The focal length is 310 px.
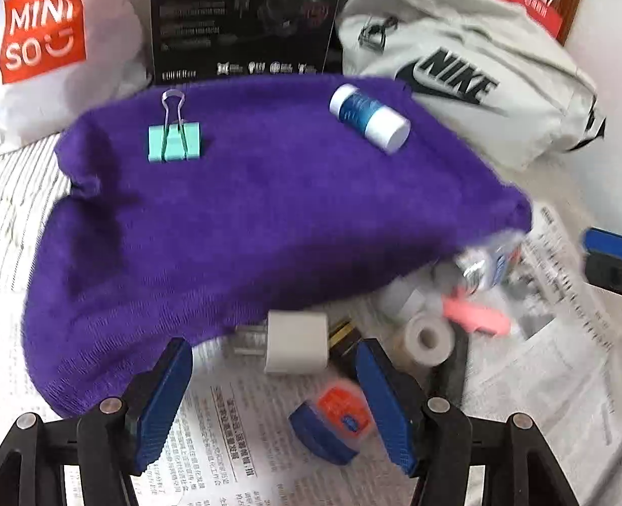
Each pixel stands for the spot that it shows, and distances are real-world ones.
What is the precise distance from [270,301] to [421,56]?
1.089 ft

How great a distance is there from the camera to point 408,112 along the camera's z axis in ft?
0.992

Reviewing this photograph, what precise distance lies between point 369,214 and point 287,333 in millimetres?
118

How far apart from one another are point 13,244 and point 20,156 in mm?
126

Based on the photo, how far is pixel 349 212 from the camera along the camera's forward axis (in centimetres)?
21.7

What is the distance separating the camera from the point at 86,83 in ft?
0.655

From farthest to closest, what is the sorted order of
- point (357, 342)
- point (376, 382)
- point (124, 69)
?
point (124, 69), point (357, 342), point (376, 382)

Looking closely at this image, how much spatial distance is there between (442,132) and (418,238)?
5.44 inches

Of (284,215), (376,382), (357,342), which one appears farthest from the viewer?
(284,215)

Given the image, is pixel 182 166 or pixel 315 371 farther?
pixel 182 166

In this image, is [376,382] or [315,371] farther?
[315,371]

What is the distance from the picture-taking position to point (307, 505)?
110 mm

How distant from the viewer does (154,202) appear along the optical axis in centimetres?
18.9

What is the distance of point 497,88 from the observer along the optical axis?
0.906ft

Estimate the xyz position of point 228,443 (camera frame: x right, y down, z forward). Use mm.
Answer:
(-37, 89, 122)

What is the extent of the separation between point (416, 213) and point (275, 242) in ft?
0.379

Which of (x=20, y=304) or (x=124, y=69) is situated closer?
(x=20, y=304)

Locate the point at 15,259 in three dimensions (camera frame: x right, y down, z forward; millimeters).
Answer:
(-206, 2, 144)

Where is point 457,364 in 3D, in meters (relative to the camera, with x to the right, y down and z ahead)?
(0.084, 0.061, 0.154)

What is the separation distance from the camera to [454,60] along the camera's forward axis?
0.283 m

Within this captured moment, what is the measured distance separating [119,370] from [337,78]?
31.6 cm

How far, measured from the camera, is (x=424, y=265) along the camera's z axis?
205 mm

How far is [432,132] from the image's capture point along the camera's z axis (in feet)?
0.932
